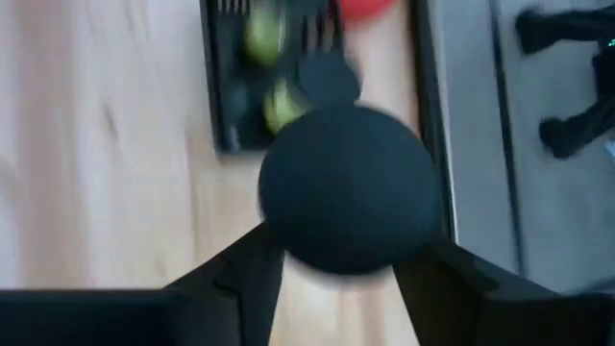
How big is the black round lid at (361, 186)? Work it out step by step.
Physical span ≈ 4.6 cm
Edges: (263, 210), (434, 169)
Apparent span = √((434 - 263)² + (210 - 169)²) = 176 px
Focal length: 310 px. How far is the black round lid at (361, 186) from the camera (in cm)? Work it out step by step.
Depth = focal length × physical span / apparent span = 310 × 4.6 / 176 = 8.1 cm
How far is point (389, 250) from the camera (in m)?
0.075
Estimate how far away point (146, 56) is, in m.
0.238
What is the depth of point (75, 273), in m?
0.217
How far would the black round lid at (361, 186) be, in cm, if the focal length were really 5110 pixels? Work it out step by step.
Depth = focal length × physical span / apparent span = 5110 × 4.6 / 176 = 133.6 cm
